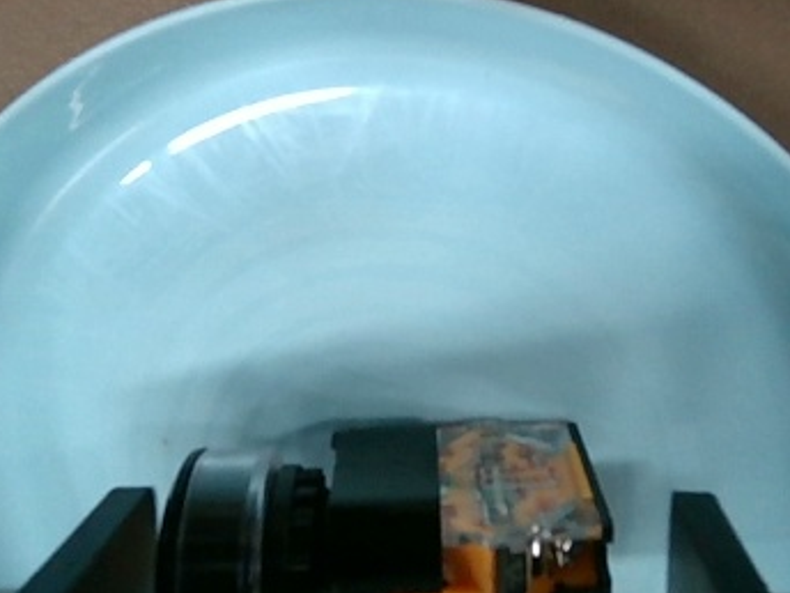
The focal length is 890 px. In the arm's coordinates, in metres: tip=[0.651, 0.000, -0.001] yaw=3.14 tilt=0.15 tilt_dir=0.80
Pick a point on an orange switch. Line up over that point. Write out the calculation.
Orange switch: at (455, 561)
Spot straight below the gripper: (413, 542)
Offset right in the image ~ 0.012 m
Offset up in the image ~ 0.018 m, ignoring height (the point only appears below the landing spot because of the viewpoint)
Image right, in the arm's axes = (cos(yaw), sin(yaw)) = (cos(3.14), sin(3.14)) = (-1.000, 0.002)
Image up, in the arm's axes = (-sin(yaw), cos(yaw)) = (-0.002, -1.000)
Move = offset right * image right + offset up * image up = 0.012 * (-1.000, 0.002) + 0.018 * (-0.002, -1.000) = (-0.012, -0.018) m
Goal = tip + move = (0.651, 0.000) + (-0.012, -0.018) = (0.639, -0.018) m
Length of the move = sqrt((-0.012)**2 + (-0.018)**2) = 0.022 m
Lined up already (within 0.02 m)? 0.022 >= 0.02, so no
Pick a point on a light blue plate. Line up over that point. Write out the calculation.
Light blue plate: at (419, 221)
Spot straight below the gripper: (413, 542)
Offset right in the image ~ 0.004 m
Offset up in the image ~ 0.062 m
Image right, in the arm's axes = (cos(yaw), sin(yaw)) = (cos(3.14), sin(3.14)) = (-1.000, 0.002)
Image up, in the arm's axes = (-sin(yaw), cos(yaw)) = (-0.002, -1.000)
Move = offset right * image right + offset up * image up = 0.004 * (-1.000, 0.002) + 0.062 * (-0.002, -1.000) = (-0.004, -0.062) m
Goal = tip + move = (0.651, 0.000) + (-0.004, -0.062) = (0.647, -0.062) m
Length of the move = sqrt((-0.004)**2 + (-0.062)**2) = 0.062 m
Lined up already (within 0.02 m)? 0.062 >= 0.02, so no
